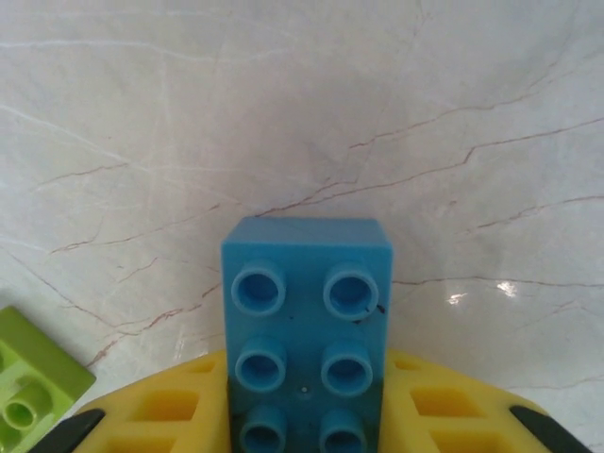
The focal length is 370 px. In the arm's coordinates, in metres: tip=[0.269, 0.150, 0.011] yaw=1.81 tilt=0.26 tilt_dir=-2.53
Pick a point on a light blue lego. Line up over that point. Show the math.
Light blue lego: pixel (307, 311)
Going straight down, the gripper lands at: (303, 367)
Offset right in the picture ≈ 0.003 m
Offset up in the picture ≈ 0.023 m
Picture right, in the arm's axes = (cos(yaw), sin(yaw)) = (cos(1.81), sin(1.81)) = (-0.237, 0.972)
Picture up, in the arm's axes = (-sin(yaw), cos(yaw)) = (-0.972, -0.237)
Move = offset right × picture right + offset up × picture up = 0.003 × (-0.237, 0.972) + 0.023 × (-0.972, -0.237) = (-0.023, -0.003) m
New position = tip + move = (0.269, 0.150) + (-0.023, -0.003) = (0.246, 0.147) m
Length of the move = √((-0.023)² + (-0.003)²) = 0.023 m
Lined up before the move (within 0.02 m)? 0.023 ≥ 0.02, so no
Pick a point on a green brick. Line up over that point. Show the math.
Green brick: pixel (28, 396)
Going straight down, the gripper lands at: (303, 367)
Offset right in the picture ≈ -0.070 m
Offset up in the picture ≈ -0.007 m
Picture right, in the arm's axes = (cos(yaw), sin(yaw)) = (cos(1.81), sin(1.81)) = (-0.237, 0.972)
Picture up, in the arm's axes = (-sin(yaw), cos(yaw)) = (-0.972, -0.237)
Move = offset right × picture right + offset up × picture up = -0.070 × (-0.237, 0.972) + (-0.007) × (-0.972, -0.237) = (0.023, -0.066) m
New position = tip + move = (0.269, 0.150) + (0.023, -0.066) = (0.292, 0.084) m
Length of the move = √(0.023² + (-0.066)²) = 0.070 m
Lined up before the move (within 0.02 m)? 0.070 ≥ 0.02, so no
